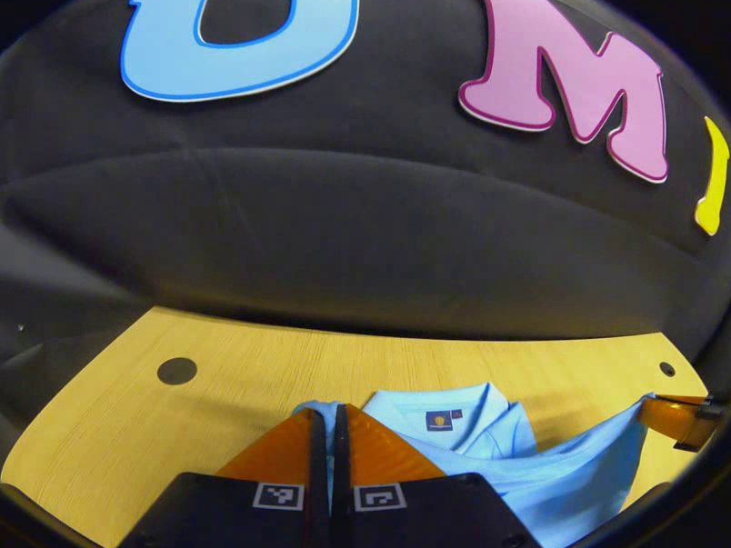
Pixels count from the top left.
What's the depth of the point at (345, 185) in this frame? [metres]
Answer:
roughly 0.265 m
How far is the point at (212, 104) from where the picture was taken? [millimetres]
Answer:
roughly 211 mm
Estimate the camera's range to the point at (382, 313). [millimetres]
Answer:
roughly 370 mm
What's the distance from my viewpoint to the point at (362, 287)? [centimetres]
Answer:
roughly 34.3 cm
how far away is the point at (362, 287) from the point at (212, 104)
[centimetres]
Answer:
roughly 28.6 cm
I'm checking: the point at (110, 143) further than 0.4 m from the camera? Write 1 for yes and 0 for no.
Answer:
0
